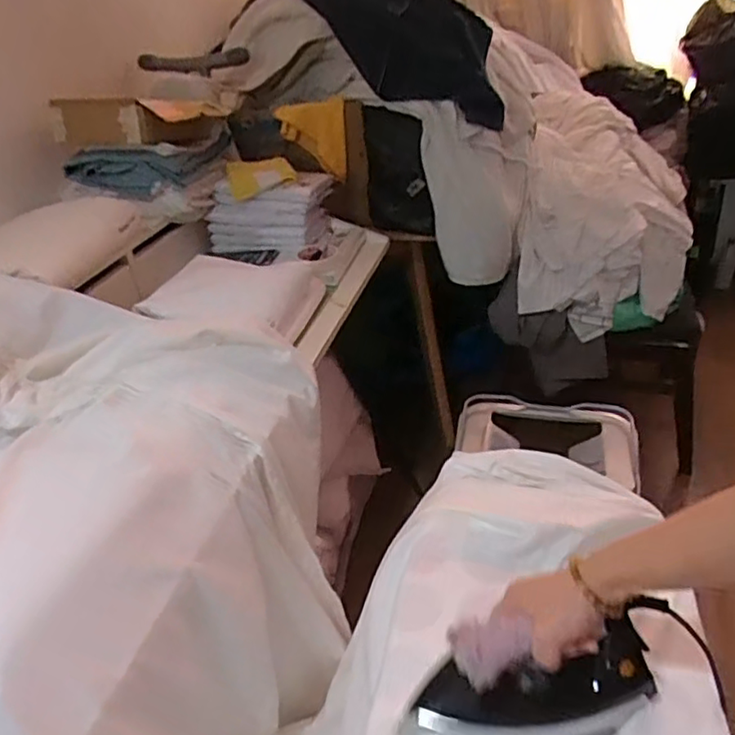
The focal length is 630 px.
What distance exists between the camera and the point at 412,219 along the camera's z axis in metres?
1.483

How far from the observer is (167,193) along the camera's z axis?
47.87 inches

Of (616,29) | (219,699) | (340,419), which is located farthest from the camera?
(616,29)

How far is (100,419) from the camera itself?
76.6cm

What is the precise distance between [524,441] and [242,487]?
1.473 ft

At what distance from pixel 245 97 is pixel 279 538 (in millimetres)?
1141

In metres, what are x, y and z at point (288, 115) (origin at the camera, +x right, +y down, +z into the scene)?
(-0.177, -0.566, 1.406)

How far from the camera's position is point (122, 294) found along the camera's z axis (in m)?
1.156

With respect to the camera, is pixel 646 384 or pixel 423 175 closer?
pixel 423 175

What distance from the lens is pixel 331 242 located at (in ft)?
4.275

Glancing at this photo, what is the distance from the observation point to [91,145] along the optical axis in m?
1.178

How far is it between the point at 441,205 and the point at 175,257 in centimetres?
61.9

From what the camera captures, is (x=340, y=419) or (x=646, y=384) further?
(x=646, y=384)

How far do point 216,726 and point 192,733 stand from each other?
0.055 m

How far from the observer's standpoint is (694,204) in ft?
7.570

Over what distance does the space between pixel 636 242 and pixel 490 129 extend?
46.9cm

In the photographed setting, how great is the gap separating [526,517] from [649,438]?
1275 millimetres

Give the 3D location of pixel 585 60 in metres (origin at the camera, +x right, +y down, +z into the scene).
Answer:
(0.837, -1.175, 2.400)

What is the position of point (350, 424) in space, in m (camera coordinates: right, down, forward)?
(-0.040, 0.136, 1.498)

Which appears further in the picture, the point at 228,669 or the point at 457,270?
the point at 457,270

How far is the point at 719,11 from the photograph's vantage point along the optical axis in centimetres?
205.1

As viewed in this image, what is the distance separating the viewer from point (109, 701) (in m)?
0.571

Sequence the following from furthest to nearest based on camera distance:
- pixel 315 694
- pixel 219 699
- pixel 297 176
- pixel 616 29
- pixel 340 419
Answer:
pixel 616 29 → pixel 340 419 → pixel 297 176 → pixel 315 694 → pixel 219 699
